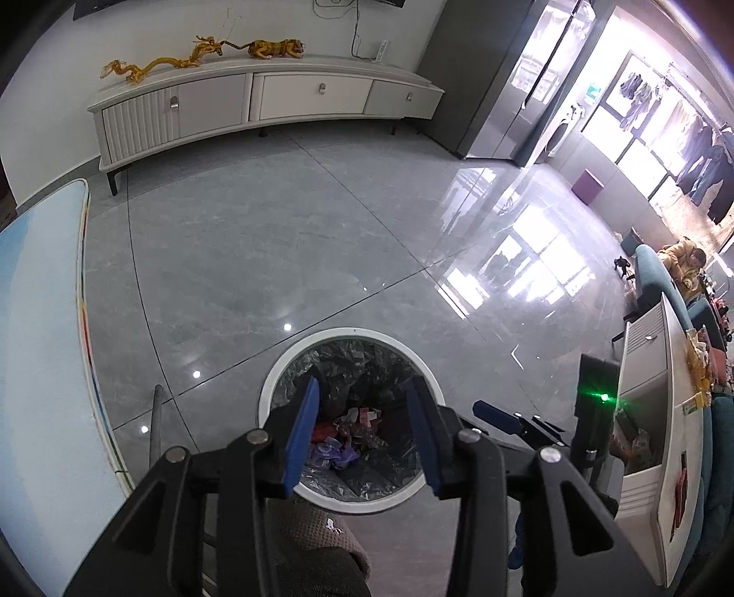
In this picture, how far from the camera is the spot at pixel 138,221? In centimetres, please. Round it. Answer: 68 cm
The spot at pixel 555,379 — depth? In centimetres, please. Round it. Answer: 82 cm
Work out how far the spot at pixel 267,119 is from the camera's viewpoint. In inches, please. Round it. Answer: 37 in
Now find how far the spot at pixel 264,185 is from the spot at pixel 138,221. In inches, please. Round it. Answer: 19 in
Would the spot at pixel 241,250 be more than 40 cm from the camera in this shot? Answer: Yes
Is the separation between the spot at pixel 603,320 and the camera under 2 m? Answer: Yes
